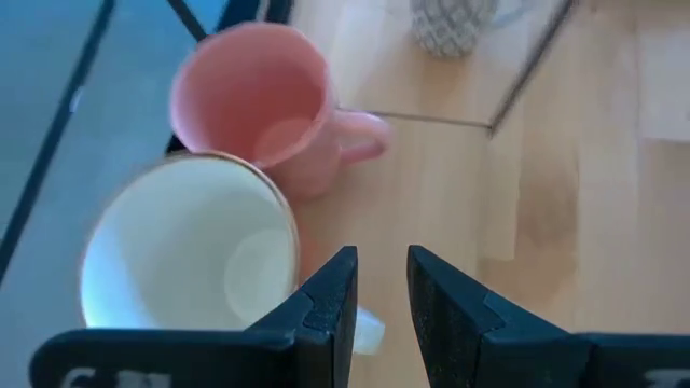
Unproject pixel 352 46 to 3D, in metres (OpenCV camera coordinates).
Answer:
(0.004, -0.149, 0.344)

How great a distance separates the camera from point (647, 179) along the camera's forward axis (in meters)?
0.282

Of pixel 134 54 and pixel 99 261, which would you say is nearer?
pixel 99 261

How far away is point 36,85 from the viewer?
1271 mm

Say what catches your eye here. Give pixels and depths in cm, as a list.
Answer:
- pink mug (263, 102): 22.7 cm

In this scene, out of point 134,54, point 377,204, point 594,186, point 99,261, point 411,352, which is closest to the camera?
point 99,261

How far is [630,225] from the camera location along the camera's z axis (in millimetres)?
274

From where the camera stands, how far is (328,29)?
352 millimetres

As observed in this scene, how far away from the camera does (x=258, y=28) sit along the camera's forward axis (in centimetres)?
19.0

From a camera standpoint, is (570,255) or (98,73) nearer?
(570,255)

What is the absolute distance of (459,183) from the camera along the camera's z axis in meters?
0.253

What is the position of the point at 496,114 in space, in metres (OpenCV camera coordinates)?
(0.132, -0.074, 0.310)

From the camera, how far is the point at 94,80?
1.243 m

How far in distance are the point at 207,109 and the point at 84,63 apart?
4.793 ft

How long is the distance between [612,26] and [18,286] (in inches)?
60.69

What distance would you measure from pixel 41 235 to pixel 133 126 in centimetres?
45.1

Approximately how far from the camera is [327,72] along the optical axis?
176 millimetres

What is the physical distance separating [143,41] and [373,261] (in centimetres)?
140.5
